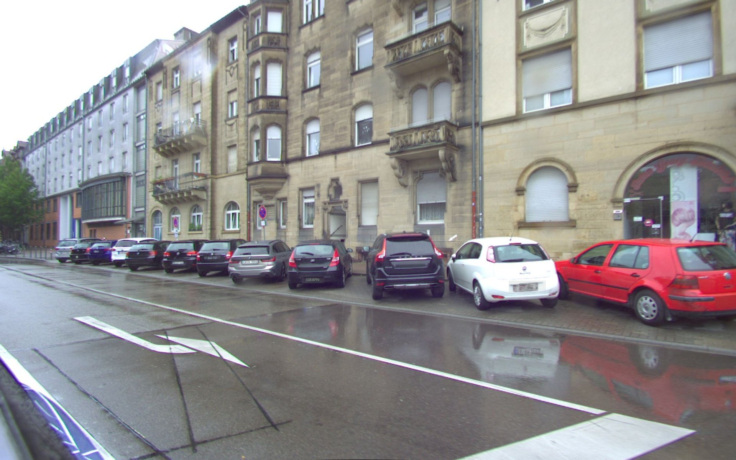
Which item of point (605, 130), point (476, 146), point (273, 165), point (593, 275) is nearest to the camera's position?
point (593, 275)

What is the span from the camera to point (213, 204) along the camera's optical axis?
26208 mm

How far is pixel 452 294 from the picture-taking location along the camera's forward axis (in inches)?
392

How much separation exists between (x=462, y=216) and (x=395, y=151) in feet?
12.0

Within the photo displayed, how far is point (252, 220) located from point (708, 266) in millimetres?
21455

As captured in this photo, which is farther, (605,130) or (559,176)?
(559,176)

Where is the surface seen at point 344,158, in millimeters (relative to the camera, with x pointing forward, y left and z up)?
(18732, 874, 3343)

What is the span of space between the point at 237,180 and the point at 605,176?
20.1 meters

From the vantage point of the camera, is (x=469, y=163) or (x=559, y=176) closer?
(x=559, y=176)

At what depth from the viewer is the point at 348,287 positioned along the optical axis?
11737 mm

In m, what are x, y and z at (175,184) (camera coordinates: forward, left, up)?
(30.25, 14.75, 3.36)

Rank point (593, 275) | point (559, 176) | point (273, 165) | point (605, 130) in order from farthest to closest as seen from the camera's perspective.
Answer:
1. point (273, 165)
2. point (559, 176)
3. point (605, 130)
4. point (593, 275)

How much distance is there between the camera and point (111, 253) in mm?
21054

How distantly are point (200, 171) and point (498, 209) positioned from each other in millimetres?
21155

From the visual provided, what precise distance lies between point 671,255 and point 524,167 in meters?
7.42

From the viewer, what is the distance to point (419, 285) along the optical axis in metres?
8.90

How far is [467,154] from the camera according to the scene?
48.1 feet

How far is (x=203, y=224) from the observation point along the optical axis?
2644 cm

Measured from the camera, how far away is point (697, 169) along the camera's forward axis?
35.3 feet

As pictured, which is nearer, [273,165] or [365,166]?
[365,166]

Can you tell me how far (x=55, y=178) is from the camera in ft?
175

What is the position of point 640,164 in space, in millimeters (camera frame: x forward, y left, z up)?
(11298, -8229, 1840)

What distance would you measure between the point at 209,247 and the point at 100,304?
22.3 feet
